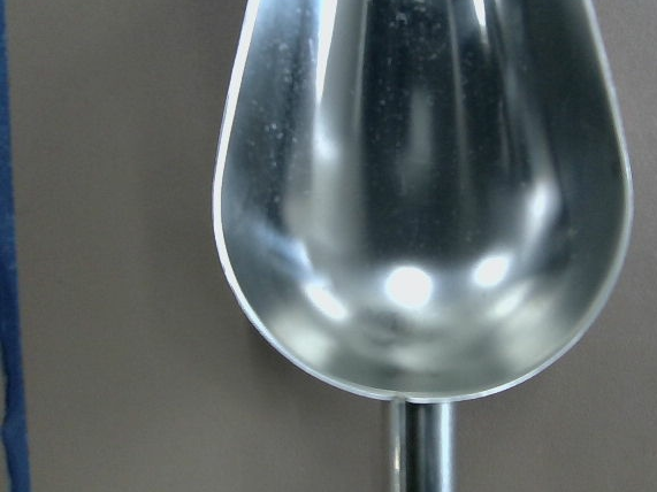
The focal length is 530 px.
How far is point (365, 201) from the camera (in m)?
0.144
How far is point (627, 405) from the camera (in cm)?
17.1
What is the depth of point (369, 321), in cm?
13.5
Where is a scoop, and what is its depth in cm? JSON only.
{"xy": [422, 181], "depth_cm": 14.5}
